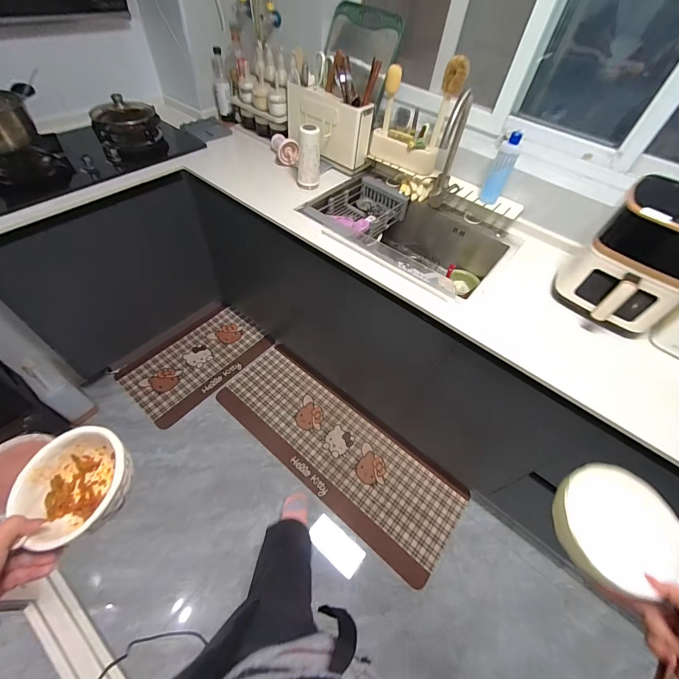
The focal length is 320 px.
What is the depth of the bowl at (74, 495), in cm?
38.8
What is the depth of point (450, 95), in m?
1.062
